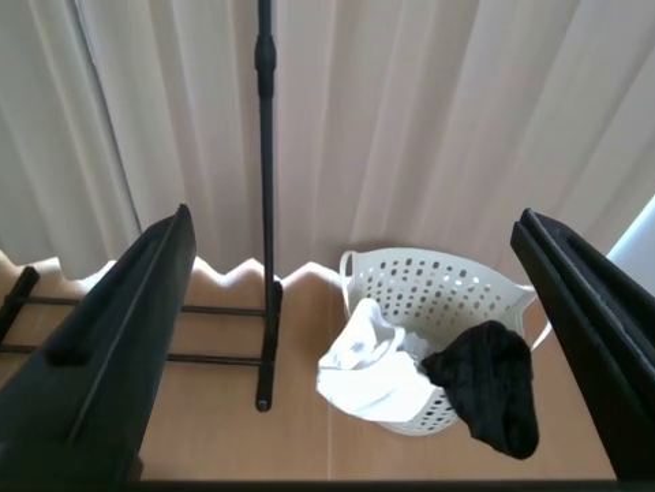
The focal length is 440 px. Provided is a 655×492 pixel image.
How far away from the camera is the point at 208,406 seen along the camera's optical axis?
1.131 metres

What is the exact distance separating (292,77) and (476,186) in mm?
567

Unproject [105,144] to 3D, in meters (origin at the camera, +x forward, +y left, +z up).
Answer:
(1.051, 0.529, 0.244)

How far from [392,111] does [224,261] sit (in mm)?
691

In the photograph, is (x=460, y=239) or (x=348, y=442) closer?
(x=348, y=442)

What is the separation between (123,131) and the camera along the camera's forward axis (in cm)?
103.8

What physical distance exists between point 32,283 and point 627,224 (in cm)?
178.1

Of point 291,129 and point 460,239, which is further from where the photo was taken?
point 460,239

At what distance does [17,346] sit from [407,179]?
1135mm

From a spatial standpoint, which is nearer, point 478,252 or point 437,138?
point 437,138

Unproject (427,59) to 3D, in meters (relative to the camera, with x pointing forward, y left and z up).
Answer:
(0.947, -0.216, 0.399)

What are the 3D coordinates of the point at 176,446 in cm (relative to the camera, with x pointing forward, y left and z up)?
(105.7, 36.1, -48.0)

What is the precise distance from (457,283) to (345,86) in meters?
0.575

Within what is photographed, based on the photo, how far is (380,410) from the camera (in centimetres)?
86.7

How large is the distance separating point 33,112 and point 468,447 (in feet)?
4.355

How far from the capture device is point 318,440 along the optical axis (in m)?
1.098

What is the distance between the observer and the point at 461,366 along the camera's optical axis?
2.849ft

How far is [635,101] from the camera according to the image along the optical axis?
100.8 cm

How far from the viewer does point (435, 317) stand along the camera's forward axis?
1.270 meters

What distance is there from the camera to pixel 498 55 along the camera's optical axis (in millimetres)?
929

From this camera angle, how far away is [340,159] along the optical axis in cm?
114.5
